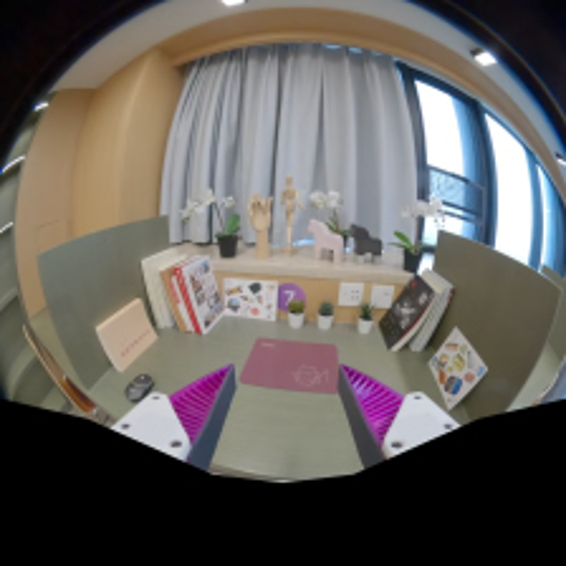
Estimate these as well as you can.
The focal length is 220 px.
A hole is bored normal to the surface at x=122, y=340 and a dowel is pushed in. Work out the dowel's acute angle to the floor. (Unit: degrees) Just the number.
12
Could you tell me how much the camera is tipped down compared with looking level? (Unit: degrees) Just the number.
22
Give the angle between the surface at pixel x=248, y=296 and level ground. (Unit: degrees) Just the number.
80
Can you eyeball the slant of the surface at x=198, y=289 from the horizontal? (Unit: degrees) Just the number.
78
